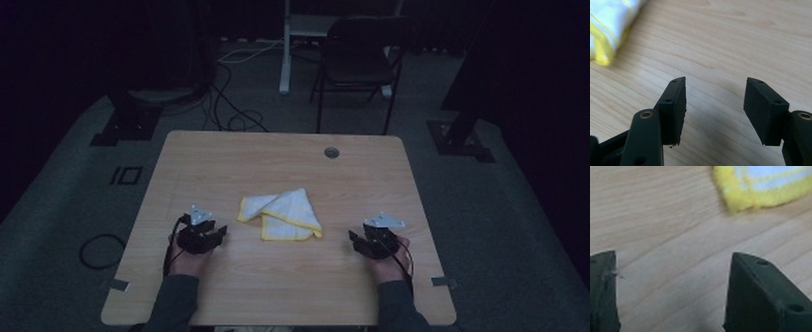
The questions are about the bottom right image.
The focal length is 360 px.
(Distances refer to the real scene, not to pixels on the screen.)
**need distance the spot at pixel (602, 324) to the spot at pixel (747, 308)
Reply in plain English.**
From the spot at pixel (602, 324) to the spot at pixel (747, 308) it is 3.5 cm.

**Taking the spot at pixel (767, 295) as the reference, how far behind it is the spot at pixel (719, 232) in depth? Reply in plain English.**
Taking the spot at pixel (767, 295) as the reference, the spot at pixel (719, 232) is farther away by 5.7 cm.

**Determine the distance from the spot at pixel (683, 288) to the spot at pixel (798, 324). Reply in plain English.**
Measured in 3D, the distance from the spot at pixel (683, 288) to the spot at pixel (798, 324) is 5.3 cm.

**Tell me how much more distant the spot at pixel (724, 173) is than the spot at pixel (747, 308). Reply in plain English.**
The spot at pixel (724, 173) is more remote from the camera than the spot at pixel (747, 308) by 5.9 cm.

